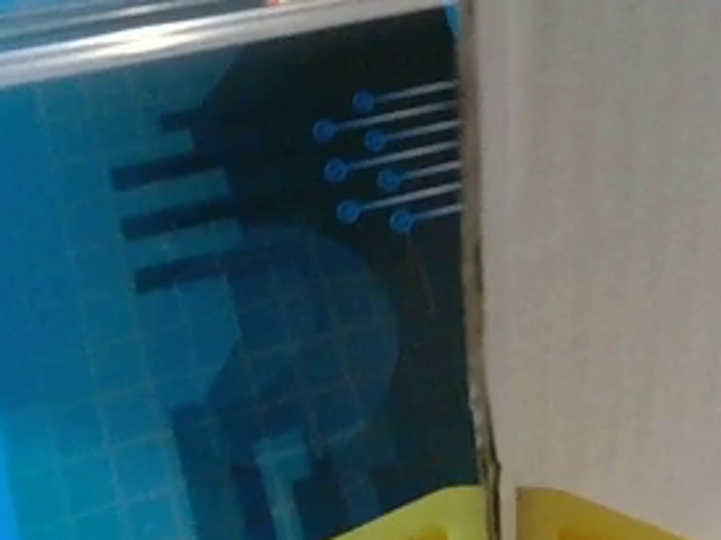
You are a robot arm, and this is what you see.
Relative to the camera, the point at [453, 499] sits at a depth of 0.088 m.
The point at [143, 428] lies at roughly 0.769 m from the camera.
The depth of the point at [188, 72] is 0.857 m.
